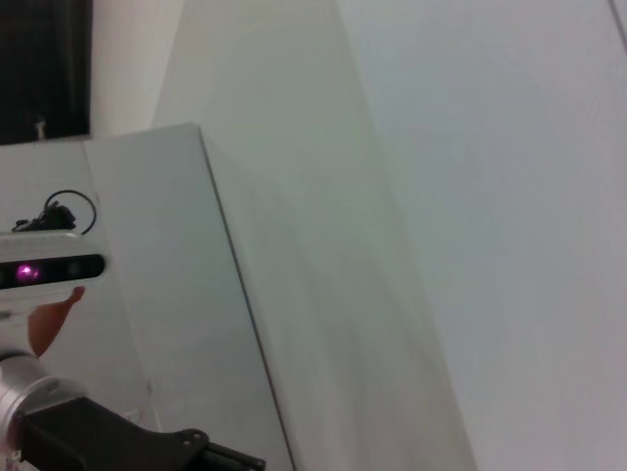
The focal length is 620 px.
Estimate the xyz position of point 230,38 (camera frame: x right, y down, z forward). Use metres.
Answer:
(-0.161, -0.381, 1.227)

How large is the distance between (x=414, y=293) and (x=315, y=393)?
1.637ft

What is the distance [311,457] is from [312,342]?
1.097 feet

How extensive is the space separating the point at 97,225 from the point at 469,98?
103.2cm

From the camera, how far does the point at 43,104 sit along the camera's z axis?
2846 mm

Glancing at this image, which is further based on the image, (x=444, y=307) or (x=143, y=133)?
(x=143, y=133)

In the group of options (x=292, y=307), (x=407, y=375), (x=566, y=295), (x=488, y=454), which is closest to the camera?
(x=566, y=295)

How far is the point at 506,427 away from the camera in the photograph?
635 mm

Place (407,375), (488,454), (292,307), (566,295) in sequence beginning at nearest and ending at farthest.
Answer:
1. (566,295)
2. (488,454)
3. (407,375)
4. (292,307)

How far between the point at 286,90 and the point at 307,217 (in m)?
0.231

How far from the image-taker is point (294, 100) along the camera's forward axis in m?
1.076

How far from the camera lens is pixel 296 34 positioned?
3.316ft

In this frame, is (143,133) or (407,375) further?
(143,133)

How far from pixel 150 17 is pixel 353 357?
1021 millimetres

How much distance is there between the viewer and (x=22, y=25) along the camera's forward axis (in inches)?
96.81

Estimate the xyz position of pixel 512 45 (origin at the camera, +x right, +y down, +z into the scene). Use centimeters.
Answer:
(16.1, -15.4, 51.2)

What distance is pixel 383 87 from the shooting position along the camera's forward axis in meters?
0.669

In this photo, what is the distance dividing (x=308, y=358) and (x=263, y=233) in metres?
0.285

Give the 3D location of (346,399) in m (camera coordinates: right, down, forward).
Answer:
(0.063, 0.317, 1.212)

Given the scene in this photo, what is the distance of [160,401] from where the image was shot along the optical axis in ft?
4.630

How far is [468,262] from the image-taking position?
0.628m

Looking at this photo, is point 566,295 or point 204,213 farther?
point 204,213

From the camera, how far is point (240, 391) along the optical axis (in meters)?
1.470
